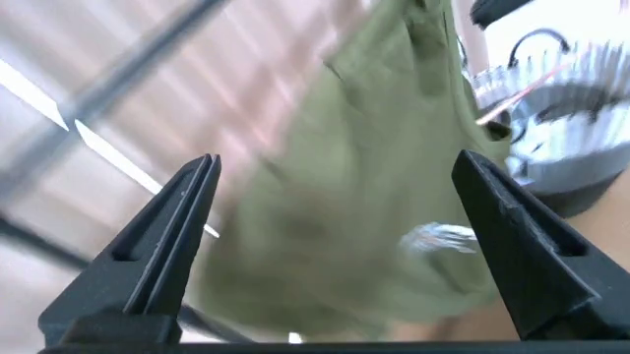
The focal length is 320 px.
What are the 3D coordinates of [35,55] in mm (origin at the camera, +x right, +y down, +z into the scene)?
(-444, -195, 519)

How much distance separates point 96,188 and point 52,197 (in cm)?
7.7

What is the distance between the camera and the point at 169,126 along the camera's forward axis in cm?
68.9

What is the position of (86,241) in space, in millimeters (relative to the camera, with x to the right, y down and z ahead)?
(-450, 133, 643)

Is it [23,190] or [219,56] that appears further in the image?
[219,56]

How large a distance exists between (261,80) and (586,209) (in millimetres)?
1085

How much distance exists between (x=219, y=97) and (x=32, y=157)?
1.177ft

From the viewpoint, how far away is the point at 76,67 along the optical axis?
0.569 m

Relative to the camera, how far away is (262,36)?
75.5 cm

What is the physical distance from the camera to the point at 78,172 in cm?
59.2

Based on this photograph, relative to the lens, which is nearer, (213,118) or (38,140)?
(38,140)

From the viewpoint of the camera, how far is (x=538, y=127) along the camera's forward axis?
2.448ft

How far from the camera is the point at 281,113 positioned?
831mm

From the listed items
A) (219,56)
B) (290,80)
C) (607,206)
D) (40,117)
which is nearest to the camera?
(40,117)

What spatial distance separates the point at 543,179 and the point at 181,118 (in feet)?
3.146

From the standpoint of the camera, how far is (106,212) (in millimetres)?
665

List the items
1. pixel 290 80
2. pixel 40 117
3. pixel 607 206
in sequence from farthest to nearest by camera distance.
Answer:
pixel 607 206, pixel 290 80, pixel 40 117

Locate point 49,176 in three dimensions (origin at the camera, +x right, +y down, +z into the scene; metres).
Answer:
(-0.476, 0.002, 0.585)

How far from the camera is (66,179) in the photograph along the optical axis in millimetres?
596

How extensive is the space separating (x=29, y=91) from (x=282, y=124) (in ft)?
1.650

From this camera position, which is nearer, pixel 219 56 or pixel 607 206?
pixel 219 56

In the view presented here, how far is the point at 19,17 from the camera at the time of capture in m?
0.510

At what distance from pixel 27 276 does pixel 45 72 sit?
1.216ft
